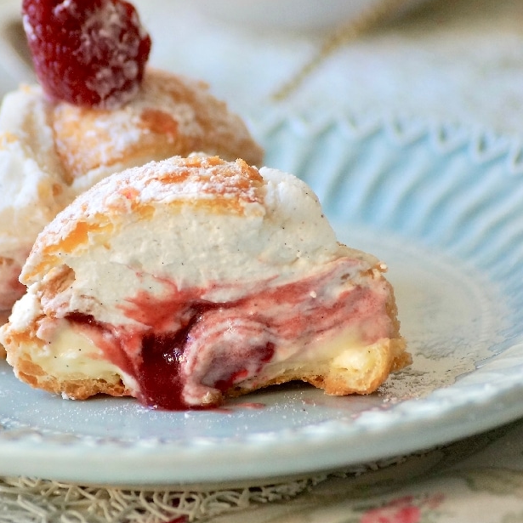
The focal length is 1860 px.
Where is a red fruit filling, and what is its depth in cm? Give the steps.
Location: (236, 335)
Opposite edges: (107, 360), (386, 302)
Size in pixels = √((386 - 107)² + (360 - 302)²) = 285 px
Physical size ≈ 5.1 cm
Depth = focal length × physical size / size in pixels = 1860 × 5.1 / 285 = 33.3 cm
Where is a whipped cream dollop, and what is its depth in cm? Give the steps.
Location: (177, 247)
Opposite edges: (24, 275), (326, 223)
Size in pixels = √((326 - 24)² + (275 - 223)²) = 306 px
Physical size ≈ 5.4 cm
Depth = focal length × physical size / size in pixels = 1860 × 5.4 / 306 = 32.8 cm
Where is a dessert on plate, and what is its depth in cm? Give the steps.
Location: (198, 292)
Opposite edges: (20, 277), (391, 295)
Size in pixels = √((391 - 20)² + (295 - 277)²) = 371 px
Physical size ≈ 6.6 cm
Depth = focal length × physical size / size in pixels = 1860 × 6.6 / 371 = 33.1 cm
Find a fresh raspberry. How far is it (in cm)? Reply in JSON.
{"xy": [84, 41], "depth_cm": 35.8}
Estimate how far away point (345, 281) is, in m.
0.33
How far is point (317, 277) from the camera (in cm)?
32.9
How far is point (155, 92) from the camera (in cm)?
36.9
